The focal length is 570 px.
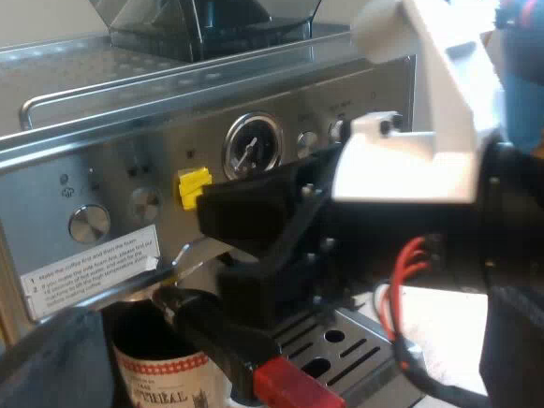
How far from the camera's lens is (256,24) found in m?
0.39

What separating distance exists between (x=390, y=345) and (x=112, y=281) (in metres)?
0.29

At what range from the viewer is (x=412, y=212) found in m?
0.22

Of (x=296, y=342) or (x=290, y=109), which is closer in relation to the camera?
(x=290, y=109)

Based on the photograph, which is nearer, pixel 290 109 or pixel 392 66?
pixel 290 109

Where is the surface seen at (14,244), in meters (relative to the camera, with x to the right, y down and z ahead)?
(-0.113, 0.018, 0.252)

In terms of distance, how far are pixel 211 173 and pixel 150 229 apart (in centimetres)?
4.6

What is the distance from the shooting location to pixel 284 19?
1.317 feet

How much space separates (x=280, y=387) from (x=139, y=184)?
4.76 inches

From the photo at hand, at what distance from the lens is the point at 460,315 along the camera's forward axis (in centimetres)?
61.3

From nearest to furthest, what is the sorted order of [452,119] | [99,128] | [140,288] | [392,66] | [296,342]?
[452,119], [99,128], [140,288], [392,66], [296,342]

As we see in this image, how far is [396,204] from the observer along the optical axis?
21.8 centimetres

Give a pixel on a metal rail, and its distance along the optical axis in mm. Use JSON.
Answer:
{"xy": [156, 75], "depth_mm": 290}

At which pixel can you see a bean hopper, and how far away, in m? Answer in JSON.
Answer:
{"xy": [202, 9], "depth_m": 0.372}

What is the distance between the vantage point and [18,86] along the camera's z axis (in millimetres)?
332

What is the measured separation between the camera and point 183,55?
0.37 meters

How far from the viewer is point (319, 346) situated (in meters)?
0.50

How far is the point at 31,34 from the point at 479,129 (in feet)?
1.63

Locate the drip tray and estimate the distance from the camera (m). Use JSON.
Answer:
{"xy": [366, 345], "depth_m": 0.497}

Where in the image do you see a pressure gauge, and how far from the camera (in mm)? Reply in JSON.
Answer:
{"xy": [252, 146], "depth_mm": 328}

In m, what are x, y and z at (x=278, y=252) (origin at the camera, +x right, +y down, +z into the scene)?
(0.002, 0.016, 0.189)

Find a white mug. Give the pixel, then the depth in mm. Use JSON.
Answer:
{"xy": [161, 377], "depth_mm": 362}
